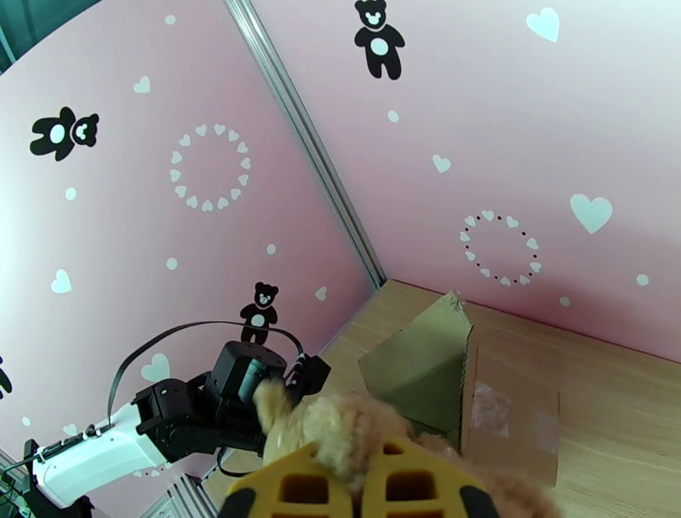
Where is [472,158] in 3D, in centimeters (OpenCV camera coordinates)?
(19.2, -17.4, 52.8)

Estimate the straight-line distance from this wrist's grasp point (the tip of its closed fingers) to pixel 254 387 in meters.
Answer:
0.289

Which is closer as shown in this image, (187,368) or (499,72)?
(499,72)

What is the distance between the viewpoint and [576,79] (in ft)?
1.047

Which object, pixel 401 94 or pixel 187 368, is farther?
pixel 187 368

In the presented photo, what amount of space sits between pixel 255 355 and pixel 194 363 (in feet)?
1.330

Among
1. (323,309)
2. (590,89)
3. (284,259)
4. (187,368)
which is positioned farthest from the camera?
(323,309)

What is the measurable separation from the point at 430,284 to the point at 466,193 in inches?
11.75

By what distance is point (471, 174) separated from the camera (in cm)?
55.1

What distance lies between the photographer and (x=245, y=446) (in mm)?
353

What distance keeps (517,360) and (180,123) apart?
0.772 m

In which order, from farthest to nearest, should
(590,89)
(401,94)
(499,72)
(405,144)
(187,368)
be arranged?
(187,368) → (405,144) → (401,94) → (499,72) → (590,89)

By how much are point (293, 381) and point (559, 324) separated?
50.9 centimetres

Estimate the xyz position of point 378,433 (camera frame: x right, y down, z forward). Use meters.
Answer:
(0.006, 0.040, 0.080)

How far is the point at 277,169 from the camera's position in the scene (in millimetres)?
727

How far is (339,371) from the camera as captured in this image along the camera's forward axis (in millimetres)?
766

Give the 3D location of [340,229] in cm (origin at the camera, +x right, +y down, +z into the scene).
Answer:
(-2.9, -9.3, 86.9)

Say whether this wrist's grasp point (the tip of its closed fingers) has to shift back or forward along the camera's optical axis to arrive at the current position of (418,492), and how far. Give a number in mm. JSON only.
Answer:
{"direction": "back", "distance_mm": 20}

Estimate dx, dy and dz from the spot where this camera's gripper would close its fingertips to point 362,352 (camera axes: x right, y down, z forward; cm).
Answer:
(2.0, 13.7, 69.2)

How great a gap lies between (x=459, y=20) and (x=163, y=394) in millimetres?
578

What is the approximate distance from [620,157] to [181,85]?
72.9 cm

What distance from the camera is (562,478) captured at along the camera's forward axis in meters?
0.395

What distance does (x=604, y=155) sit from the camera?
0.355 m

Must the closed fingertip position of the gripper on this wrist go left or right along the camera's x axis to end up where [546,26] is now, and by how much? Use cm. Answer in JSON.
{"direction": "right", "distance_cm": 23.2}

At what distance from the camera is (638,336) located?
1.519ft

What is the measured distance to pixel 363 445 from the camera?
0.078m

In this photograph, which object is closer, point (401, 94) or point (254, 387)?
point (254, 387)
